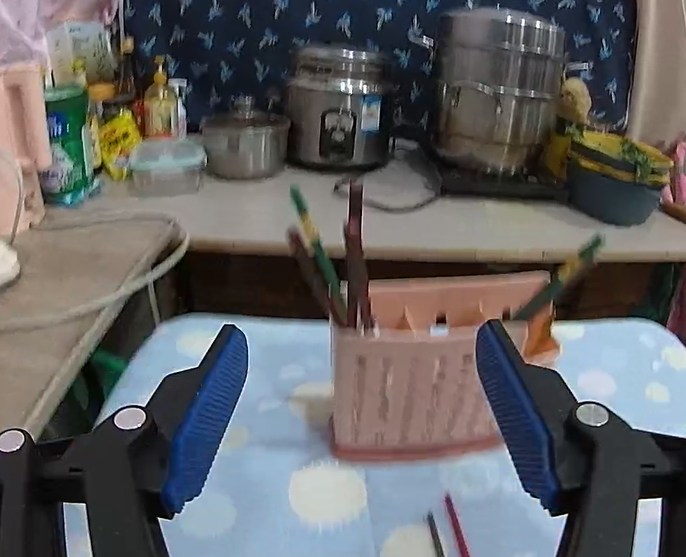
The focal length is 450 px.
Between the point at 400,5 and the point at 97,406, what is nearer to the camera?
the point at 97,406

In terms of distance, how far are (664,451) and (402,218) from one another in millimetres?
682

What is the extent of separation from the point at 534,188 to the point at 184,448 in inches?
34.60

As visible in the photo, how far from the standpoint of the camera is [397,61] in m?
1.040

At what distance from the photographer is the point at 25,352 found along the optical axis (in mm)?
341

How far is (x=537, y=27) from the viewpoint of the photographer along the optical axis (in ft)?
2.178

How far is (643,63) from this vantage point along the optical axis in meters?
0.883

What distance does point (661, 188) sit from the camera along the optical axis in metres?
0.697

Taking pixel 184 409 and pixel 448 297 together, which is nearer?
pixel 184 409

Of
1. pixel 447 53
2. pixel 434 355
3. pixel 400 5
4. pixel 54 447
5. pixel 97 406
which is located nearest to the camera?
pixel 54 447

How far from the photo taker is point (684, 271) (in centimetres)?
80.4

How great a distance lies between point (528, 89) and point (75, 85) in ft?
2.792

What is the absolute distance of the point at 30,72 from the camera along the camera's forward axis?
17.25 inches

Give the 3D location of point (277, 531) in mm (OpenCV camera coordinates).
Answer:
(-50, 195, 298)

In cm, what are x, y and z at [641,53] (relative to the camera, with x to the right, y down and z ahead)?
(80.2, -56.9, 87.5)

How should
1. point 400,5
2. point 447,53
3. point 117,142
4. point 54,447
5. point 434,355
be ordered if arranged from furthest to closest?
point 400,5
point 117,142
point 447,53
point 434,355
point 54,447

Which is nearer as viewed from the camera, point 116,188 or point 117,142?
point 116,188

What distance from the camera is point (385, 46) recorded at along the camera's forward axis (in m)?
1.014

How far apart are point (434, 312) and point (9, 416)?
0.366 m

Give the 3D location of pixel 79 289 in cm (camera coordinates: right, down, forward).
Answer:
(-29.7, 2.2, 44.0)

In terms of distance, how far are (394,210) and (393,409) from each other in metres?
0.487

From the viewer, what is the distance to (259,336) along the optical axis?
50.8 cm

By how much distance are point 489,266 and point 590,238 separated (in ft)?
0.649
